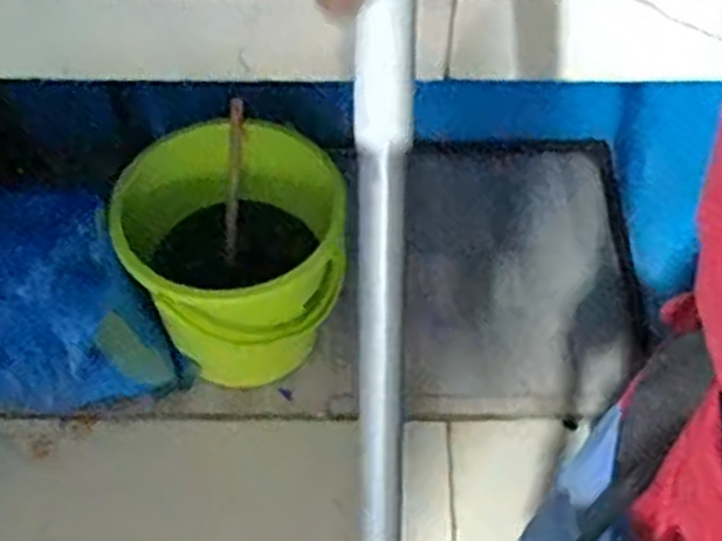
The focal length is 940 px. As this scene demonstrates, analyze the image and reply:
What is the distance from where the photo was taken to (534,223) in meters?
1.590

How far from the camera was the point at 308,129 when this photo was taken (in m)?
1.487

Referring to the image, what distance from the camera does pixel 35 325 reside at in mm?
1169

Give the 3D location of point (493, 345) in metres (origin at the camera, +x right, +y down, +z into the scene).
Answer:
(0.207, 0.118, 1.479)

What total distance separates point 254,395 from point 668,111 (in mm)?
854

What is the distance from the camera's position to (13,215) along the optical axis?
1.184m

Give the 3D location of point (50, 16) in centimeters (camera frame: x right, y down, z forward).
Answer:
(-24.7, -20.2, 74.0)

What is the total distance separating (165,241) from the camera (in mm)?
1417

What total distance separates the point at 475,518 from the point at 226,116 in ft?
2.264

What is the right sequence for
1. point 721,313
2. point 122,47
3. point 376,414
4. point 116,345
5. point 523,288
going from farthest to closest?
1. point 523,288
2. point 116,345
3. point 122,47
4. point 376,414
5. point 721,313

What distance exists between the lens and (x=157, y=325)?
1.319m

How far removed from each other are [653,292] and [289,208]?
0.600m

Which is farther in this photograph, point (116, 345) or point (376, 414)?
point (116, 345)

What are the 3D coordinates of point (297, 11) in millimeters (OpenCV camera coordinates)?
(-50, -204, 744)

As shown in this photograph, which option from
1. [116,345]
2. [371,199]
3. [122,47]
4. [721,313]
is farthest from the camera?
[116,345]

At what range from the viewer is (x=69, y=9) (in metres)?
0.741

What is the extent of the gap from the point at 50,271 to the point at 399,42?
85.3 centimetres

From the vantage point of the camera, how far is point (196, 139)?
4.432 feet

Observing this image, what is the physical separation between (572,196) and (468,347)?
347mm

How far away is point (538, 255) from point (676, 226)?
0.224m

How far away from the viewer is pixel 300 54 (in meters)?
0.779

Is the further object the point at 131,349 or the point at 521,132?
the point at 521,132

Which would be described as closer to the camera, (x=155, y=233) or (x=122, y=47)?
(x=122, y=47)
